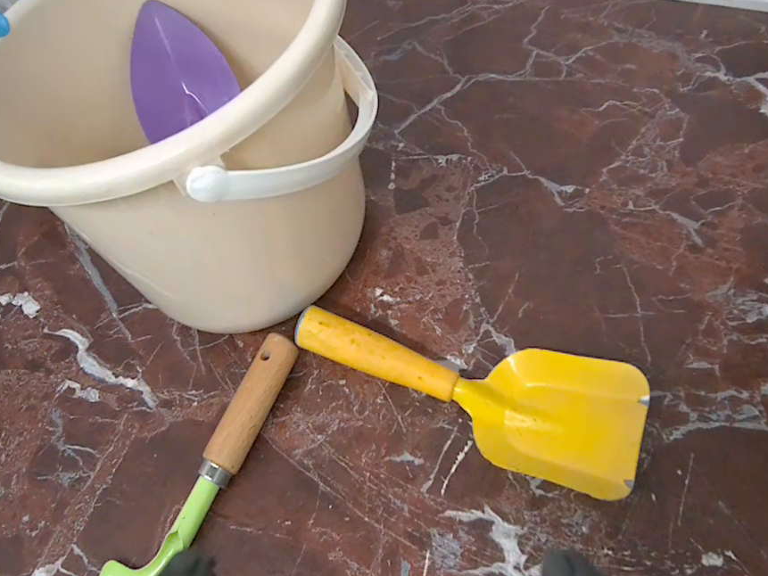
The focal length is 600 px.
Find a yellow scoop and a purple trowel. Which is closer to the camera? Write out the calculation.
Yellow scoop: at (557, 411), depth ≈ 31.9 cm
Purple trowel: at (182, 77), depth ≈ 41.3 cm
Comparison: 31.9 < 41.3
Closer: yellow scoop
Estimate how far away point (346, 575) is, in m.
0.315
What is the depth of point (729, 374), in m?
0.331
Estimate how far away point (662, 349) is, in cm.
34.8
